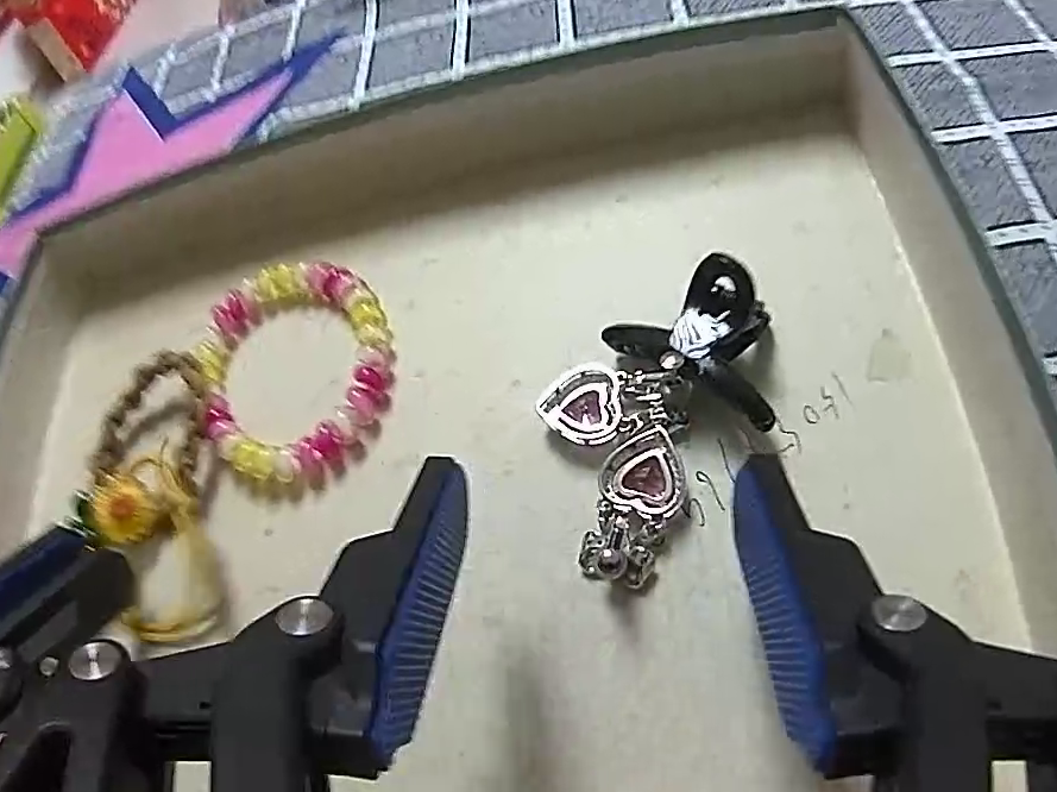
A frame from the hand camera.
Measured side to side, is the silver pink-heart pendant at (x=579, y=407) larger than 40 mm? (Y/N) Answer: N
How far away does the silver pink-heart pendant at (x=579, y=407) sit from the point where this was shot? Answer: 6.4 in
